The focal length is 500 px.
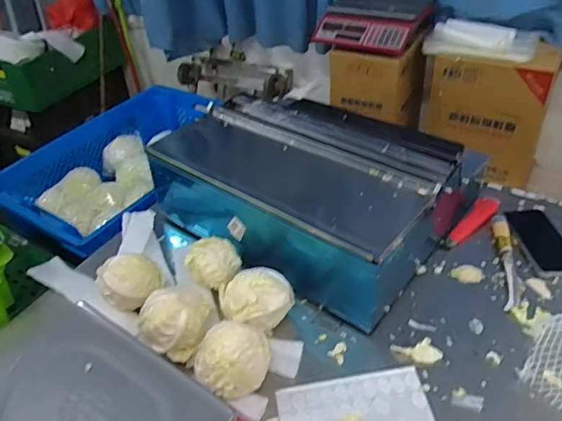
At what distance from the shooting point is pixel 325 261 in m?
0.813

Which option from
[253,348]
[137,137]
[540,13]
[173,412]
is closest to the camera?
[173,412]

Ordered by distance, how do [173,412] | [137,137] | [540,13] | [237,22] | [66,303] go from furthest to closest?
[237,22]
[540,13]
[137,137]
[66,303]
[173,412]

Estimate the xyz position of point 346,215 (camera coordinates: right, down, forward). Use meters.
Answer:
(0.094, 0.007, 0.723)

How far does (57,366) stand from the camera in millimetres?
600

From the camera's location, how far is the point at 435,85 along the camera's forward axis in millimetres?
1517

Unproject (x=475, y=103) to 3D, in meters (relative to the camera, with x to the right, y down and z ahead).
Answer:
(0.576, -0.318, 1.501)

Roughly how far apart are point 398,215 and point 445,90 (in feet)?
3.004

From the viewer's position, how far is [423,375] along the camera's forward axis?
2.299 feet

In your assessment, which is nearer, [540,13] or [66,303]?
[66,303]

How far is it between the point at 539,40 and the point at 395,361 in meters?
1.178

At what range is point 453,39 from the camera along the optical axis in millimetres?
1505

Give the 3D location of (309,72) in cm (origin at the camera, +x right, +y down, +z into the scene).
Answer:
(10.6, -51.8, 187.9)

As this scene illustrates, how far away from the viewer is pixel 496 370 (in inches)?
27.76

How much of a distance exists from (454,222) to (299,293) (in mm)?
327

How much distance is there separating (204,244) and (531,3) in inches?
47.90

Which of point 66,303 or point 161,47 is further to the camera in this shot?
point 161,47

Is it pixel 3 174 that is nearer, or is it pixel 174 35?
pixel 3 174

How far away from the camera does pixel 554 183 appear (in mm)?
1719

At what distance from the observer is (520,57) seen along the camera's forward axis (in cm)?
143.7

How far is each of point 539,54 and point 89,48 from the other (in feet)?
5.429

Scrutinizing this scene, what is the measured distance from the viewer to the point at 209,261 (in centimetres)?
79.0

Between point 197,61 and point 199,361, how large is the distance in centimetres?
158.9
